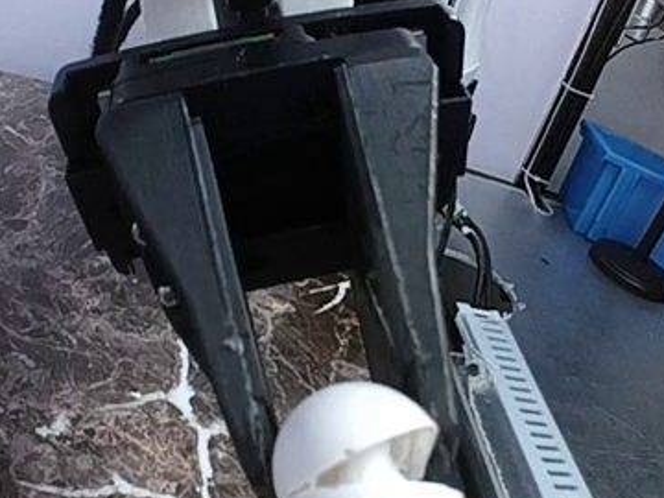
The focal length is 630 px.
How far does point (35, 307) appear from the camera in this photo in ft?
1.079

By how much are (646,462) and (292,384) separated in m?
0.248

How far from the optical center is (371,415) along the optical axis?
8.3 centimetres

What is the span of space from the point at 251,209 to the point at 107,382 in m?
0.187

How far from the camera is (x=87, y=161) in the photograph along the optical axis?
0.494 ft

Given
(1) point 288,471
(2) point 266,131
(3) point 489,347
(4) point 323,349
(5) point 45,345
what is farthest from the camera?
(3) point 489,347

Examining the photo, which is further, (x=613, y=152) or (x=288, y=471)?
(x=613, y=152)

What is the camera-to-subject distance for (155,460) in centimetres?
27.2

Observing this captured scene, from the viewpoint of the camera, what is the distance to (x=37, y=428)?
0.261m

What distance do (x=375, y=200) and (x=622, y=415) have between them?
1.278 ft

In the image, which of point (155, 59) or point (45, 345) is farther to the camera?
point (45, 345)

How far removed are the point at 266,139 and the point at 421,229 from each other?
48mm

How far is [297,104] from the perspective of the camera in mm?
138

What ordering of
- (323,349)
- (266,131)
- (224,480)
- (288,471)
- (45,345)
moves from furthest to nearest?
(323,349) > (45,345) > (224,480) > (266,131) > (288,471)

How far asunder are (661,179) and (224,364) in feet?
2.345

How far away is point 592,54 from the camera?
28.24 inches

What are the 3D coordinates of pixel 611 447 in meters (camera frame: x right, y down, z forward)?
(0.187, 0.133, 0.383)

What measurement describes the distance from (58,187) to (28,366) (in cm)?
19.3

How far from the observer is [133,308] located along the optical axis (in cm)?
36.0

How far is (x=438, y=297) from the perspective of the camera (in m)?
0.108

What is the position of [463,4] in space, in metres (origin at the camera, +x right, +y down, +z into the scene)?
(0.097, -0.182, 0.441)

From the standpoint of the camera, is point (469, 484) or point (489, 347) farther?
point (489, 347)

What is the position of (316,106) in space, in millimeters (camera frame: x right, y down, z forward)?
(-4, -32, 139)
